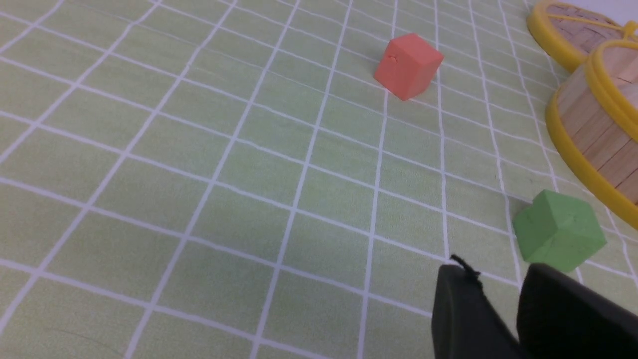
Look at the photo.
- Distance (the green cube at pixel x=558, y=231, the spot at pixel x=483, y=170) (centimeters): 8.8
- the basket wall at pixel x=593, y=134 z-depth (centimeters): 37.5
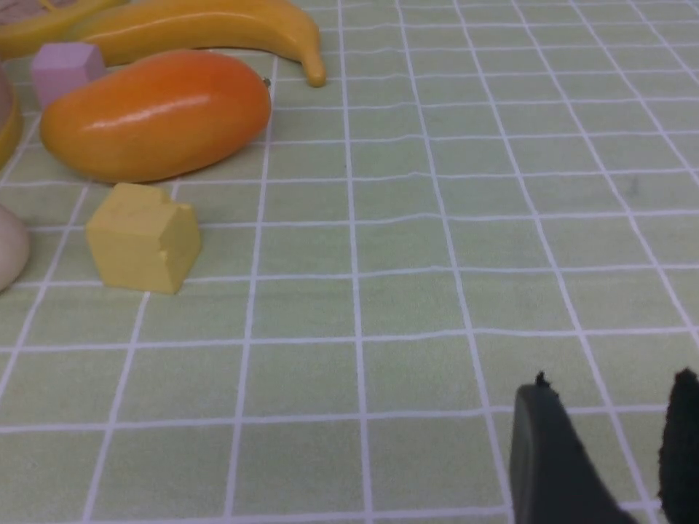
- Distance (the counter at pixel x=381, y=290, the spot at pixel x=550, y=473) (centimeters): 22.2
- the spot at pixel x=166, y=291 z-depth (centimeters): 30.4
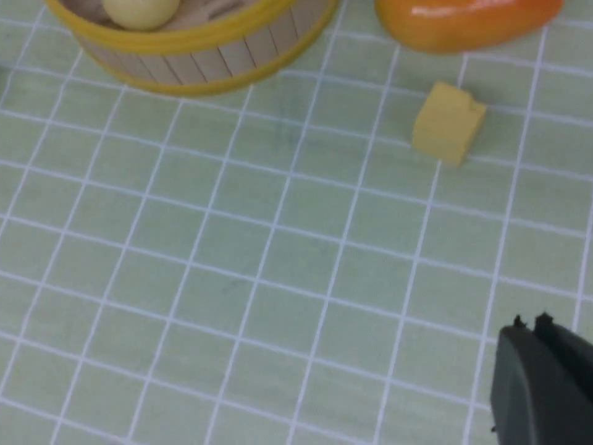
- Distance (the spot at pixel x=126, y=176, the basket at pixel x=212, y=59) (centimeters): 10.6
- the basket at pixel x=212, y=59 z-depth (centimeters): 38.1
